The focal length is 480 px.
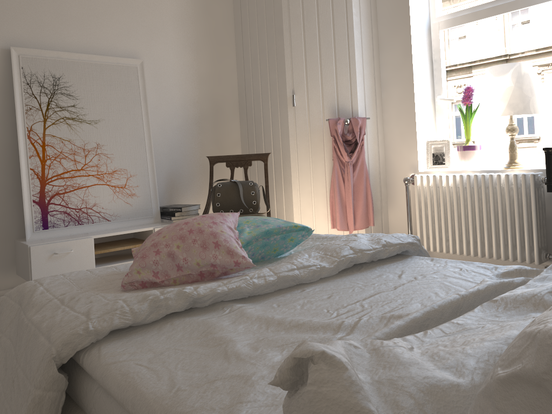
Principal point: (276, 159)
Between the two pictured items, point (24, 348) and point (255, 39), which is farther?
point (255, 39)

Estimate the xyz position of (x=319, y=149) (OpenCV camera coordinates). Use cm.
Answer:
(32, -7, 350)

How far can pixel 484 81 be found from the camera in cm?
305

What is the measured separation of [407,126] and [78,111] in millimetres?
2284

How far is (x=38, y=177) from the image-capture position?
286cm

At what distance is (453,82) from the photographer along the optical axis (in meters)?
3.48

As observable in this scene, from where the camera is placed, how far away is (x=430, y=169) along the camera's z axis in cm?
339

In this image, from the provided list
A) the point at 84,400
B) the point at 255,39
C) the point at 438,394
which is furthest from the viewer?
the point at 255,39

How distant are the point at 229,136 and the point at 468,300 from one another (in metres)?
3.05

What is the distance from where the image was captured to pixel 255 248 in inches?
61.4

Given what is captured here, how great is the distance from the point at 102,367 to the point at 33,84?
2.50 meters

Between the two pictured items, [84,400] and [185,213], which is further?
[185,213]

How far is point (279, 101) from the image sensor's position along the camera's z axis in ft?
11.8

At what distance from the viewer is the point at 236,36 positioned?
3963mm

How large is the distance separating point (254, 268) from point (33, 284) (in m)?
0.66

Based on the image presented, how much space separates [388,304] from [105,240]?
2.52 metres

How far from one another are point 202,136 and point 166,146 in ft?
1.07

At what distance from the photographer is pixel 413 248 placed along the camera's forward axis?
164cm

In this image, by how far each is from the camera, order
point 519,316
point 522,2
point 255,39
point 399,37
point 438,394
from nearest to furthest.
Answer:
point 438,394
point 519,316
point 522,2
point 399,37
point 255,39

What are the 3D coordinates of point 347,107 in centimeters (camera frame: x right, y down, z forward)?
(53, -38, 348)

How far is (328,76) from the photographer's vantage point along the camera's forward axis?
3494mm

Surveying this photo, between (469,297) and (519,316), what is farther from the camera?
(469,297)

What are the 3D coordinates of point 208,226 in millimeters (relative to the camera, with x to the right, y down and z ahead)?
(-200, 199, 1414)
